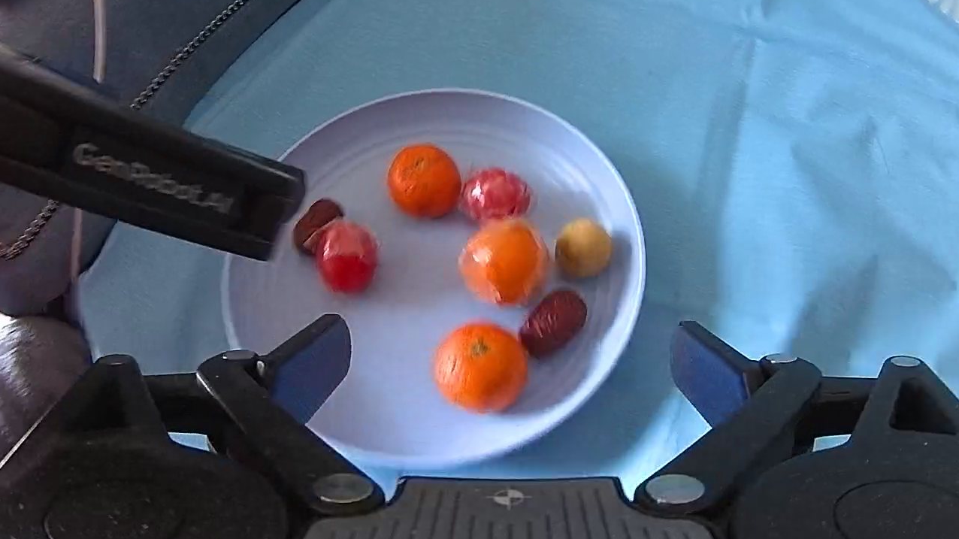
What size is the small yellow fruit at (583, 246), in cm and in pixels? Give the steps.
True size ~ 2.7 cm
Endpoints: (583, 218), (583, 277)
Apparent size = 277 - 218 = 59 px
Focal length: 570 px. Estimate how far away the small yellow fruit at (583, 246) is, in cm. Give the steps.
Depth = focal length * true size / apparent size = 570 * 2.7 / 59 = 26.1 cm
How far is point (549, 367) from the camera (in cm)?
23.2
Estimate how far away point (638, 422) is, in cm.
21.8
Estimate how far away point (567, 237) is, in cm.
25.3
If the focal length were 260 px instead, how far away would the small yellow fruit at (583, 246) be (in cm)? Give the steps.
Depth = focal length * true size / apparent size = 260 * 2.7 / 59 = 11.9 cm
